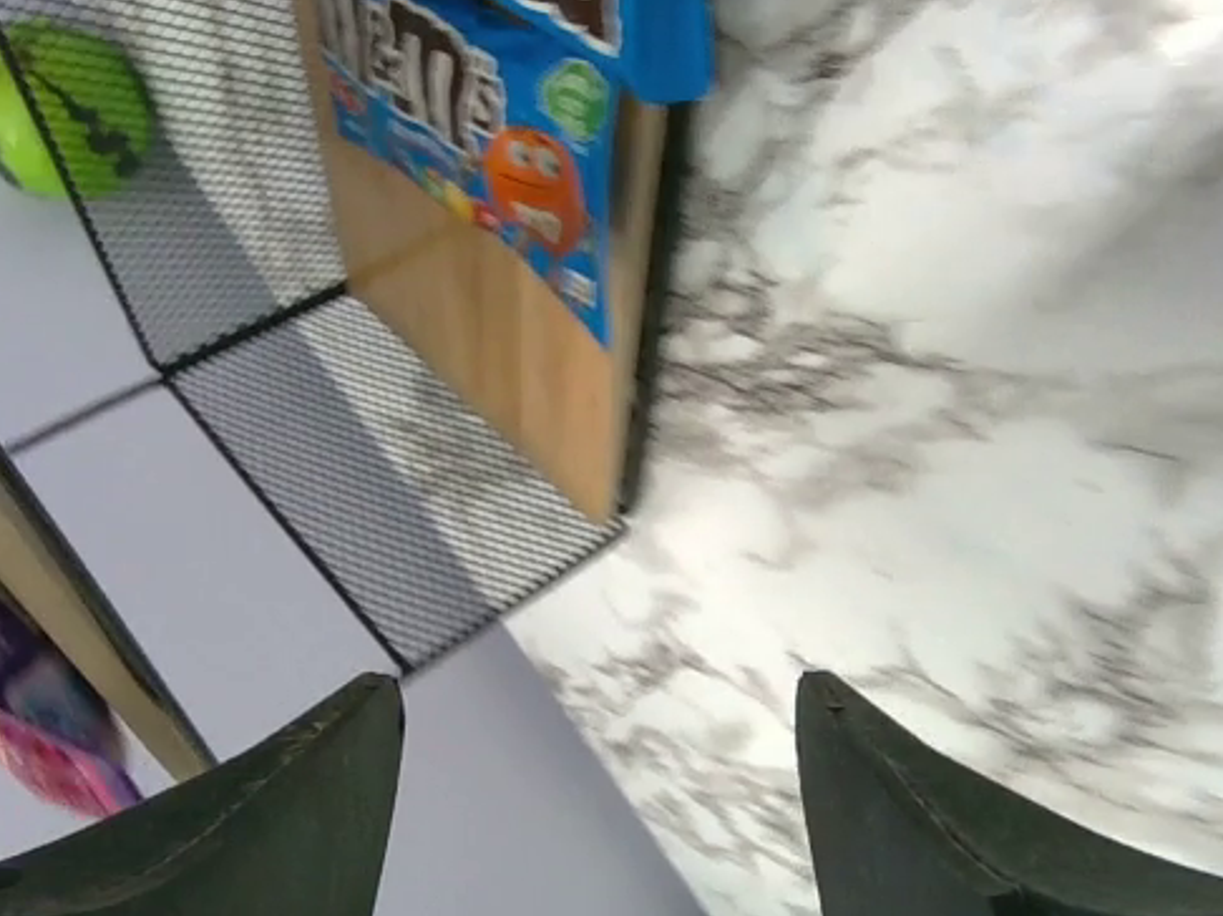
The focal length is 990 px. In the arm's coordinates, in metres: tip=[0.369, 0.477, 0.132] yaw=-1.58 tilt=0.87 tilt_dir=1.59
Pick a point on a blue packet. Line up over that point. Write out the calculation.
Blue packet: at (481, 104)
Going straight down, the gripper lands at: (1034, 382)
Gap right in the picture ≈ -0.127 m
Gap up in the picture ≈ 0.022 m
Picture right, in the arm's axes = (cos(yaw), sin(yaw)) = (cos(-1.58), sin(-1.58)) = (-0.009, -1.000)
Picture up, in the arm's axes = (-sin(yaw), cos(yaw)) = (1.000, -0.009)
Move = gap right * picture right + gap up * picture up = -0.127 * (-0.009, -1.000) + 0.022 * (1.000, -0.009) = (0.023, 0.127) m
Goal = tip + move = (0.369, 0.477) + (0.023, 0.127) = (0.392, 0.604) m
Distance to move = sqrt(0.023^2 + 0.127^2) = 0.129 m
Lined up before moving (within 0.02 m)? 0.129 >= 0.02, so no
